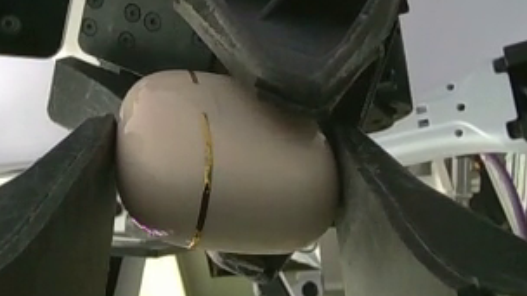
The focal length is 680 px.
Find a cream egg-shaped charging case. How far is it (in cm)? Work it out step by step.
Location: (222, 172)
Endpoints: (220, 249), (235, 82)
Apparent size = √((235 − 220)² + (249 − 82)²) = 168 px
Actual size ≈ 3.4 cm
Depth = focal length × actual size / apparent size = 680 × 3.4 / 168 = 13.8 cm
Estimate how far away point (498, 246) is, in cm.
7.7
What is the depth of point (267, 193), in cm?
12.9
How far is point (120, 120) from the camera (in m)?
0.138
